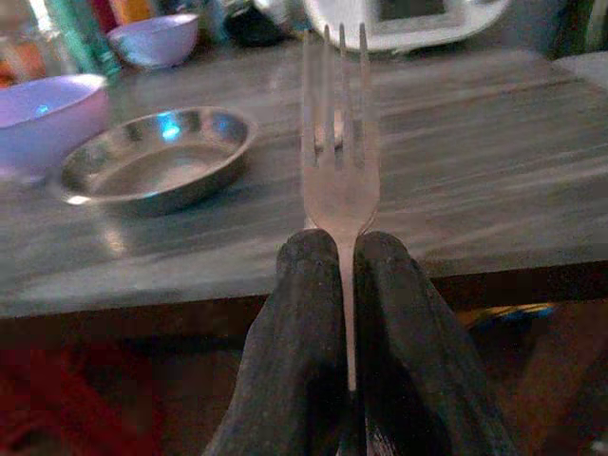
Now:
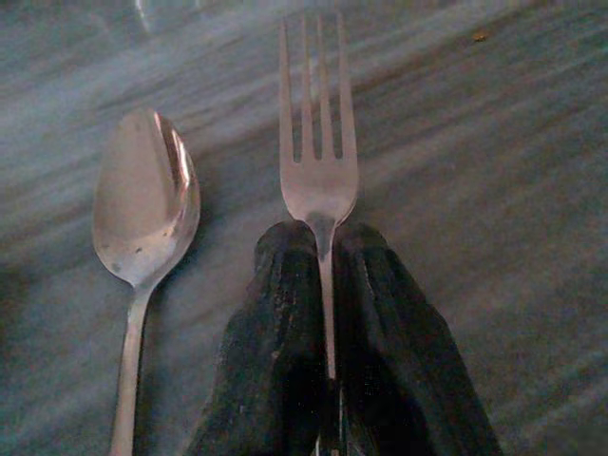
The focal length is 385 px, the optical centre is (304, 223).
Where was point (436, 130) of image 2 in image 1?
[438, 124]
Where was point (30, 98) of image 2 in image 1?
[240, 102]
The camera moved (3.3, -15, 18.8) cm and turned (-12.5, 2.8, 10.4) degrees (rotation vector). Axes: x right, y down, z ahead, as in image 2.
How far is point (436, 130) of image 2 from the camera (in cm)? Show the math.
Same point in image 1: (438, 124)
Lens distortion: small
With the camera's turn undone = (438, 124) rotated by (12.5, -2.8, -10.4) degrees = (399, 7)
Disparity in y = 7 - 130 = -123 px
Pixels from centre = 7 - 223 = -216 px
Depth = (focal length * move down - pixels from centre * move ahead) / disparity = (385 * (-15) - (-216) * 18.8) / (-123) = (-5775 - (-4060.8)) / (-123) = -1714.2 / (-123) = 13.9 cm
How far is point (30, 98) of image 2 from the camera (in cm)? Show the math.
Same point in image 1: (240, 102)
Lens distortion: small
With the camera's turn undone = (240, 102) rotated by (12.5, -2.8, -10.4) degrees = (182, 17)
Disparity in x = 182 - 30 = 152 px
Pixels from centre = 182 - 304 = -122 px
Depth = (focal length * move right - pixels from centre * move ahead) / disparity = (385 * 3.3 - (-122) * 18.8) / 152 = (1270.5 - (-2293.6)) / 152 = 3564.1 / 152 = 23.4 cm
